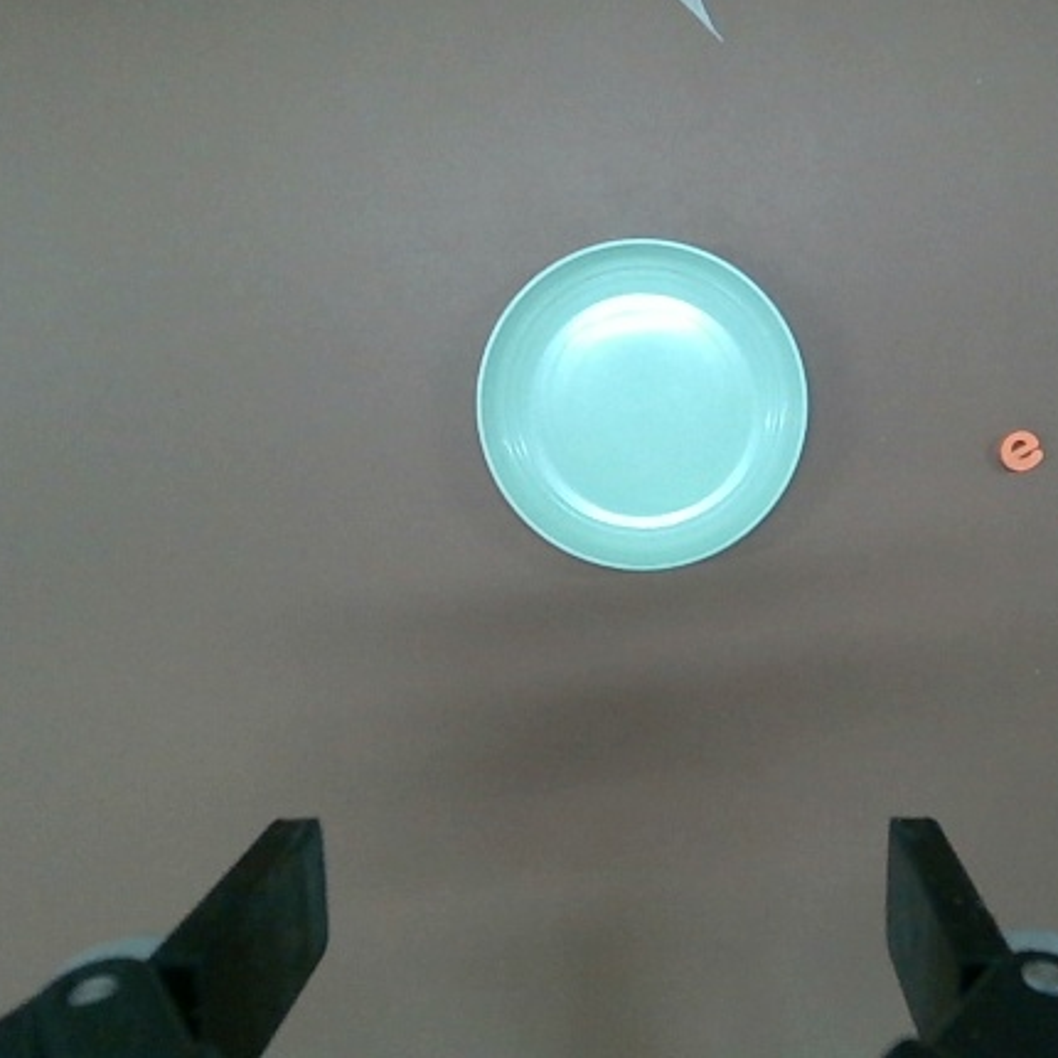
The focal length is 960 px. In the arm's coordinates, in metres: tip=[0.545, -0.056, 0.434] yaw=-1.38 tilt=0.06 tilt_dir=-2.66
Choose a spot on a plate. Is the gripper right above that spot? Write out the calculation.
Plate: at (643, 394)
Where the gripper would land: (641, 476)
Error right in the image ≈ 0.003 m
Error up in the image ≈ 0.050 m
Image right, in the arm's axes = (cos(yaw), sin(yaw)) = (cos(-1.38), sin(-1.38)) = (0.190, -0.982)
Image up, in the arm's axes = (-sin(yaw), cos(yaw)) = (0.982, 0.190)
Move = error right × image right + error up × image up = 0.003 × (0.190, -0.982) + 0.050 × (0.982, 0.190) = (0.050, 0.007) m
New position = tip + move = (0.545, -0.056) + (0.050, 0.007) = (0.595, -0.049) m
Length of the move = √(0.050² + 0.007²) = 0.050 m
Lined up (within 0.02 m)? 0.050 ≥ 0.02, so no
